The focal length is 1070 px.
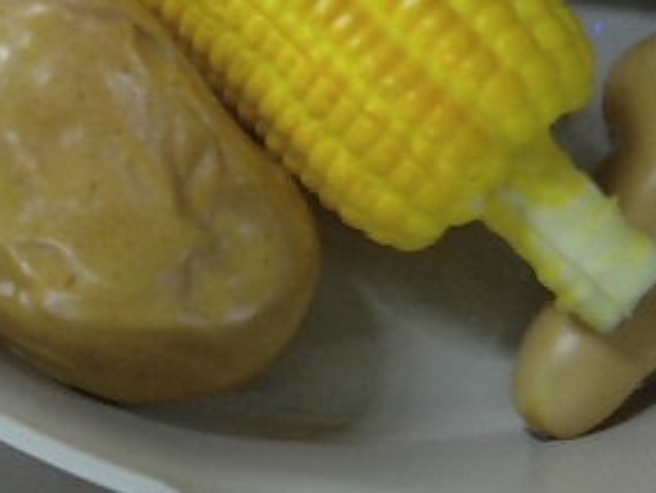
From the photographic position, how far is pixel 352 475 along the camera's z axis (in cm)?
17.6

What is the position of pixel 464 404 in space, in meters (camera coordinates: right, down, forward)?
(0.026, 0.030, 0.203)

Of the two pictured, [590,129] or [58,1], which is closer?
[58,1]

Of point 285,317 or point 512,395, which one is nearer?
point 285,317

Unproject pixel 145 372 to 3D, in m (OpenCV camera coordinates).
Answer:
(-0.029, 0.020, 0.168)

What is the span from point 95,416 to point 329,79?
64 millimetres

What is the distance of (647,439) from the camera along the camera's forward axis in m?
0.18

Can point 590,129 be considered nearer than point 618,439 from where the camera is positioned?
No

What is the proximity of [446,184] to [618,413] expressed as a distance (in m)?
0.06

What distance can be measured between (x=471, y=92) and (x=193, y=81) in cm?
4.2

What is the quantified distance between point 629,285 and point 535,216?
0.061ft

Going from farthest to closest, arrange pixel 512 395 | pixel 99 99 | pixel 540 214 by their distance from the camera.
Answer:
pixel 512 395, pixel 540 214, pixel 99 99

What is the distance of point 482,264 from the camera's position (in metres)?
0.21

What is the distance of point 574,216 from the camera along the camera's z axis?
17.6 centimetres

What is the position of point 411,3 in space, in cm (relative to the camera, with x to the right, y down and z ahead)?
(1.2, -3.7, 16.8)

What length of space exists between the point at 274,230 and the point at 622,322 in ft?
0.20

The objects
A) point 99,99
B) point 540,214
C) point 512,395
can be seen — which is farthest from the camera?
point 512,395

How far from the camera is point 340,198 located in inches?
6.90

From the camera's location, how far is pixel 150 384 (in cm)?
17.1

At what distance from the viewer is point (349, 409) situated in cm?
20.1

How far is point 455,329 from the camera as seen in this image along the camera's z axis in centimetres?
20.5

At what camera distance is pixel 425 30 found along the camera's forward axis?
16.7 cm
